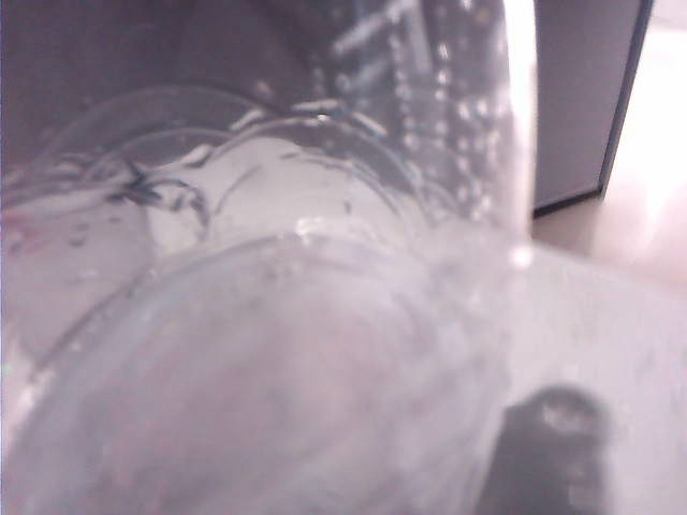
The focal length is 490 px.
Compare the depth of point (597, 489) and point (500, 409). Which is farther?
Point (500, 409).
Compare the depth of point (645, 384) and point (545, 493). Which is farther?
Point (645, 384).
Compare the depth of point (616, 352) and point (595, 483). Which is farther?
Point (616, 352).
